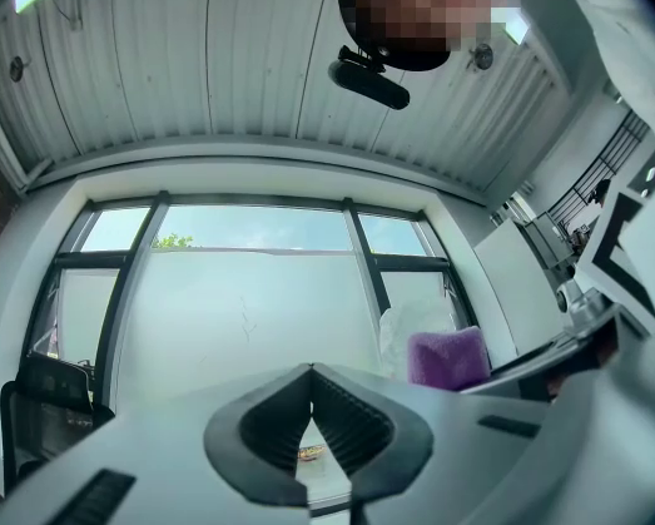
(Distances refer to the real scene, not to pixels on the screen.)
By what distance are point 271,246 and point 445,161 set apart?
2054 millimetres

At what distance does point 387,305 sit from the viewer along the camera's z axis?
47.02 inches

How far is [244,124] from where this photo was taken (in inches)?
48.99

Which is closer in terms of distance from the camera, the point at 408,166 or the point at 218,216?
the point at 218,216

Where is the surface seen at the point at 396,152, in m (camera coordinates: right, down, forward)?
(0.693, -1.085, 1.692)

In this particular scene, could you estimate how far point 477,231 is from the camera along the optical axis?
1735 mm

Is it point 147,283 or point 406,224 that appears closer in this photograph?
point 147,283

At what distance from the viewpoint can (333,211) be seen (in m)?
1.720

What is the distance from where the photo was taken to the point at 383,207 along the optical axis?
1916 mm

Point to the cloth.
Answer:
(450, 358)

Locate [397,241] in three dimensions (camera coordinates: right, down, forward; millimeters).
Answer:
(676, -206, 1780)

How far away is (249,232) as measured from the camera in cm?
135.9

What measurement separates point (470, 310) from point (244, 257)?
183.4 centimetres

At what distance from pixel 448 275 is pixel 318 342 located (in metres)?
1.316

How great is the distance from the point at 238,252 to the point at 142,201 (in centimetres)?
113.4

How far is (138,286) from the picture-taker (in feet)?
2.887

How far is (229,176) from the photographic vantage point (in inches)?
51.64

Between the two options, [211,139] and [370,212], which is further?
[370,212]
